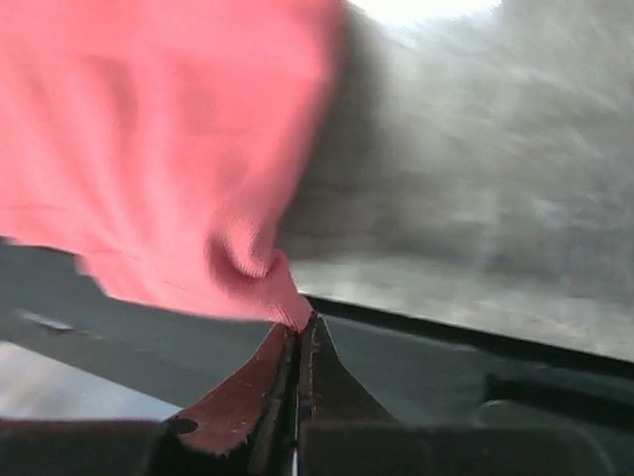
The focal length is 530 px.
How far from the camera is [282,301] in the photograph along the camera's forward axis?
0.495ft

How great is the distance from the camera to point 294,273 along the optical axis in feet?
0.62

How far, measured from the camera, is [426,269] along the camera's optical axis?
0.16 meters

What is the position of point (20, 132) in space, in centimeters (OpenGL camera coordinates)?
(-11.4, 4.1, -20.4)

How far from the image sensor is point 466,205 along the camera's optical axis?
135 millimetres

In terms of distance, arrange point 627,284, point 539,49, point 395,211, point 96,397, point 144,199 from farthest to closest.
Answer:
point 96,397 > point 144,199 > point 395,211 > point 627,284 > point 539,49

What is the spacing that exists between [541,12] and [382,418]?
7.9 cm

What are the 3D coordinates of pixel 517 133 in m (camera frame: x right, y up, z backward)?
(0.044, 0.023, -0.117)

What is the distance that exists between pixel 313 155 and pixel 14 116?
5.02 inches

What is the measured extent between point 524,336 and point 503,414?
0.095ft

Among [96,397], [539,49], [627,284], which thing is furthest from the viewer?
[96,397]

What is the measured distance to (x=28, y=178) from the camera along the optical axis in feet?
0.73

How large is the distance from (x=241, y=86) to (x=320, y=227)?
50 mm

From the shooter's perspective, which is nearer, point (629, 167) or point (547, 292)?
point (629, 167)

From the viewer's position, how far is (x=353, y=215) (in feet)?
0.51

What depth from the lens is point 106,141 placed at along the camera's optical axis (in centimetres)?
17.2

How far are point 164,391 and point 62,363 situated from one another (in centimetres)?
12.1

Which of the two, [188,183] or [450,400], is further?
[450,400]

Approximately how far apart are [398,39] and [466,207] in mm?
45

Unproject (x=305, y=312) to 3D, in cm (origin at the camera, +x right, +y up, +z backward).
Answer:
(-0.3, -2.1, -15.1)

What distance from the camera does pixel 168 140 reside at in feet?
0.52

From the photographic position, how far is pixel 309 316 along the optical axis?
15.0 centimetres

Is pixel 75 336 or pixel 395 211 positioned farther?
pixel 75 336
